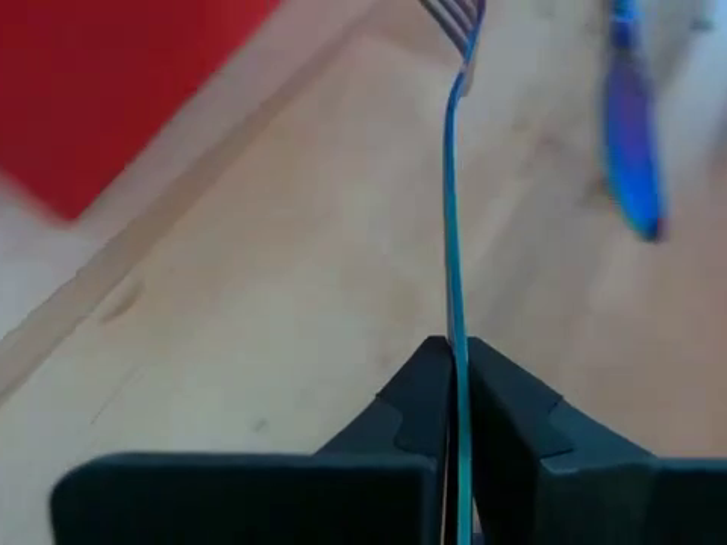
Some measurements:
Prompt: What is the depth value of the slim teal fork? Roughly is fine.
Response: 17 cm

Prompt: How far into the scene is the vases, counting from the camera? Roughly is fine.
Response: not in this picture

